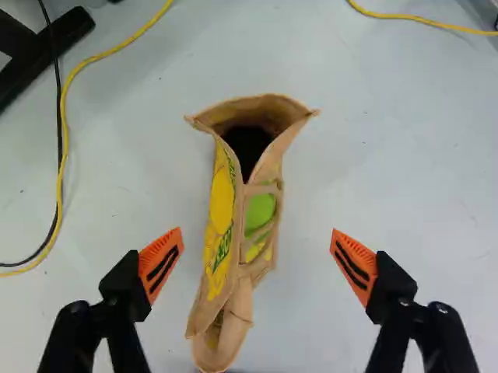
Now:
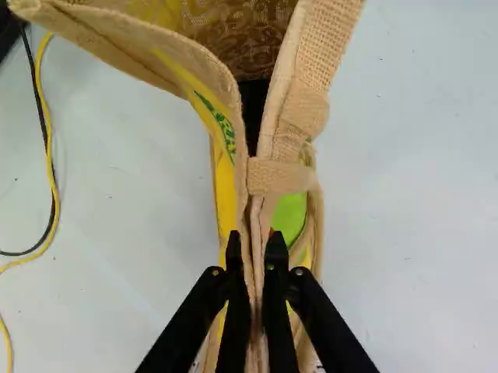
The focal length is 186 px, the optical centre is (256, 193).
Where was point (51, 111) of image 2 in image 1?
[70, 132]
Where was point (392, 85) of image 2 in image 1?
[377, 134]
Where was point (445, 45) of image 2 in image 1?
[423, 104]
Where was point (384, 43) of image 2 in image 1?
[370, 100]
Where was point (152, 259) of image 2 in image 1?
hidden
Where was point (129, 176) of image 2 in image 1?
[135, 197]
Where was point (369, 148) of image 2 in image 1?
[357, 186]
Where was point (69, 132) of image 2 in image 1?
[84, 152]
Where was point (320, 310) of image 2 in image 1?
on the gripper
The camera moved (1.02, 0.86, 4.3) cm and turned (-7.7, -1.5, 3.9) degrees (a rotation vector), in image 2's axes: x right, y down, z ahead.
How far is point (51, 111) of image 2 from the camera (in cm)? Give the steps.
Match in image 1: (70, 132)
Lens distortion: too large to triangulate
Depth by eye ≈ 53.9 cm
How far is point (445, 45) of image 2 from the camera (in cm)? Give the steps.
Match in image 1: (423, 104)
Lens distortion: too large to triangulate
Depth by eye ≈ 47.2 cm
